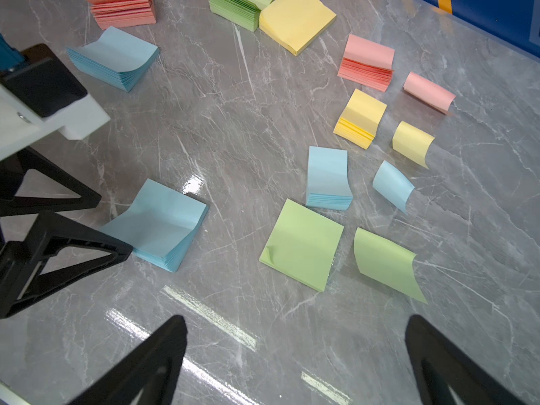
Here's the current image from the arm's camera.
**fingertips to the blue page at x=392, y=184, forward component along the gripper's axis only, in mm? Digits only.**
214

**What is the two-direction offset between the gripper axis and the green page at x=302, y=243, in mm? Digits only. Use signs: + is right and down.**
5, 74

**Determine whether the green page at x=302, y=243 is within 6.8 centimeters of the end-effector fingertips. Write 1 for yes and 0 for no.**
0

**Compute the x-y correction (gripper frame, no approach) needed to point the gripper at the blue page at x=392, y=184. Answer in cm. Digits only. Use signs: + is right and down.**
12.4, 3.2

